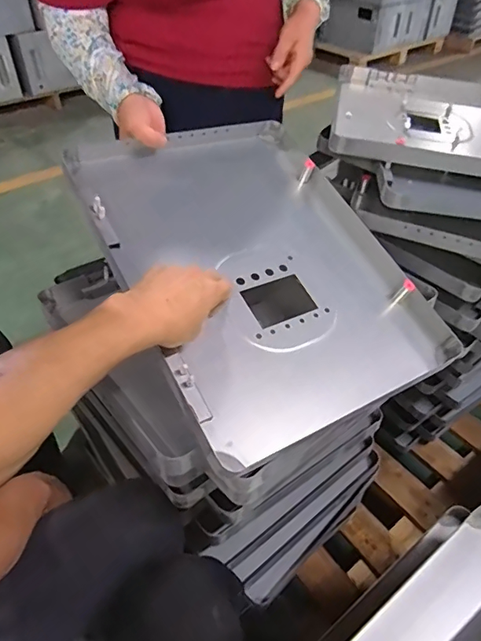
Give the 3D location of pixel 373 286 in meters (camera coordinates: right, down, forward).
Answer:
(0.184, -0.047, 0.653)

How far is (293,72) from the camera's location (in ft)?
2.597

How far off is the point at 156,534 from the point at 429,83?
987 mm

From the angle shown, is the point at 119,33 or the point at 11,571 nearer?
the point at 11,571

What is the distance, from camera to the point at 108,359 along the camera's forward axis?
0.382m

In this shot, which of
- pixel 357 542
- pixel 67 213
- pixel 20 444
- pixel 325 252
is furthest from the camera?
pixel 67 213

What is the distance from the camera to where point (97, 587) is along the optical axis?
460mm

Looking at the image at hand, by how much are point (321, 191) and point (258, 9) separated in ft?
1.068

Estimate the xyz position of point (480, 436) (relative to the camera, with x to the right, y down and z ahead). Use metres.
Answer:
(0.623, 0.301, 1.228)

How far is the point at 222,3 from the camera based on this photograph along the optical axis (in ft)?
2.465

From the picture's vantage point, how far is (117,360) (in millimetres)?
391

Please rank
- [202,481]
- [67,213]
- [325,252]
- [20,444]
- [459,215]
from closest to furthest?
1. [20,444]
2. [202,481]
3. [325,252]
4. [459,215]
5. [67,213]

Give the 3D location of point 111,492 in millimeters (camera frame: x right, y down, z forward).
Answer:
(-147, 197, 542)

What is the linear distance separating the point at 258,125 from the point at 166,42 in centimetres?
21.0

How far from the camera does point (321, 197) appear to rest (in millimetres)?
721

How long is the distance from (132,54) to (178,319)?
1.868 ft

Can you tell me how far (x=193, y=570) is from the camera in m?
0.431

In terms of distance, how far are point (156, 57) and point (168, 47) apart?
25 mm

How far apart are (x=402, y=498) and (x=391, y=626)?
20.46 inches

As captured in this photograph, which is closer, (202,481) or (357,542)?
(202,481)

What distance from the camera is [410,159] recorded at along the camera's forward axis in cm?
77.2

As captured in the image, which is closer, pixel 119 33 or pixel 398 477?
pixel 119 33

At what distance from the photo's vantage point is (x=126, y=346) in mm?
397
